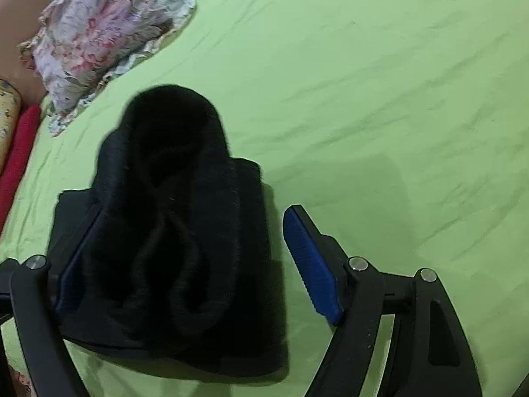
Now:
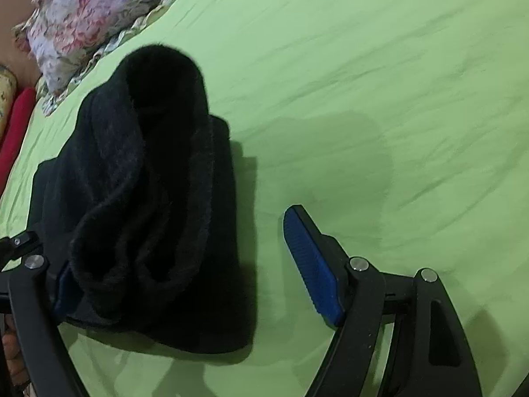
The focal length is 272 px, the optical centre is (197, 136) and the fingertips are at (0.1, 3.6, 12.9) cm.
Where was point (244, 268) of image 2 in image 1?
[273, 302]
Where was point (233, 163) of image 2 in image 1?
[264, 206]
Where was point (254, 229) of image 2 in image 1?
[280, 264]
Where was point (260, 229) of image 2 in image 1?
[288, 266]
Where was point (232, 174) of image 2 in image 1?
[264, 216]
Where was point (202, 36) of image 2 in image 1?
[219, 66]
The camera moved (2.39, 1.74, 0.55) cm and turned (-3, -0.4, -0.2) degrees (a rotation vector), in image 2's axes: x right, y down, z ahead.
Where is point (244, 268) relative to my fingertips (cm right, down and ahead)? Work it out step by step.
In image 1: (273, 302)
Lens distortion: too large to triangulate
Depth by eye: about 11.6 cm
Right of the camera: about 2.2 cm
Down from the camera: about 6.2 cm
Offset = (right, down, depth) - fingertips = (2.2, 6.2, 11.6) - (0.1, 3.6, 12.9) = (2.1, 2.6, -1.3) cm
Would closing now pinch that exact spot? no
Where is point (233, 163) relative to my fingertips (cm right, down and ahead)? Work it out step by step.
In image 1: (264, 206)
Lens distortion: too large to triangulate
Depth by eye: about 15.6 cm
Right of the camera = (x - centre x) * depth / focal length = (233 - 197) * 15.6 / 272 = 2.1 cm
Down from the camera = (y - centre y) * depth / focal length = (163 - 136) * 15.6 / 272 = 1.5 cm
Offset = (right, down, depth) - fingertips = (2.1, 1.5, 15.6) - (0.1, 3.6, 12.9) = (2.0, -2.1, 2.7) cm
Would closing now pinch that exact spot? no
